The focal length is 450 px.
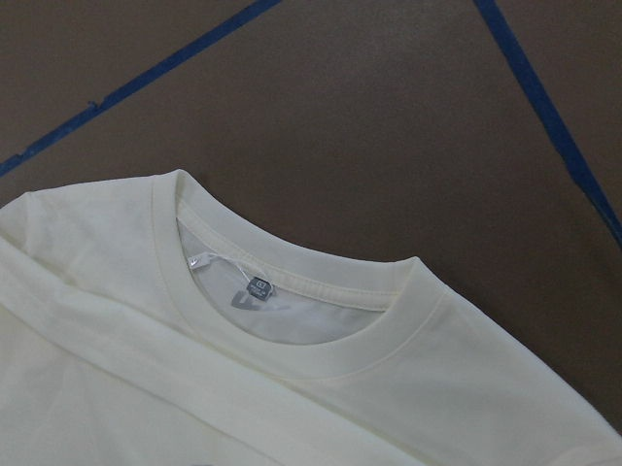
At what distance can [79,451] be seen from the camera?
308mm

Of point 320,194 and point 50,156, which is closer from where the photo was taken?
point 320,194

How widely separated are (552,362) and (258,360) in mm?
166

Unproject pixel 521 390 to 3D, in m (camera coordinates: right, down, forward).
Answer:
(0.109, 0.083, 0.234)

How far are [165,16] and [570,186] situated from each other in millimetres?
289

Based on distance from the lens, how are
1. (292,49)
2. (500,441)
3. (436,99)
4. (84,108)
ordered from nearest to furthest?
(500,441)
(436,99)
(292,49)
(84,108)

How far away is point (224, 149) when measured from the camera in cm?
30.0

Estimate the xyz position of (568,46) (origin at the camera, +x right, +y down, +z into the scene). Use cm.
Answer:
(14.3, -10.4, 25.0)

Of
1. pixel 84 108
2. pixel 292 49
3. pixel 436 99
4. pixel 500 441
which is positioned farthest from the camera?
pixel 84 108

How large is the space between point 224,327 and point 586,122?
0.241 metres

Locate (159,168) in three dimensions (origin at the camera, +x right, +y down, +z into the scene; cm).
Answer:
(-10.6, -4.4, 31.1)

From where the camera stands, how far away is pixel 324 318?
0.270 m

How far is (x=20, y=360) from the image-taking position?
328 mm

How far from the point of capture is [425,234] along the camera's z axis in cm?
26.2

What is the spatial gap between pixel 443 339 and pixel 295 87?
17.9 centimetres

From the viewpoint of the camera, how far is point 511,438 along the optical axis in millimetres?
234

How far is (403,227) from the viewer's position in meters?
0.266

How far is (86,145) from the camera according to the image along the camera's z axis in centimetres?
32.9

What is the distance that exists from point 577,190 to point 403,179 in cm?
9.3

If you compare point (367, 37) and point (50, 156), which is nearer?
point (367, 37)

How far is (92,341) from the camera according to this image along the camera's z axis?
0.308 metres

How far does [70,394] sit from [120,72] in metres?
0.233

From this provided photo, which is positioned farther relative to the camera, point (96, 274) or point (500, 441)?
point (96, 274)
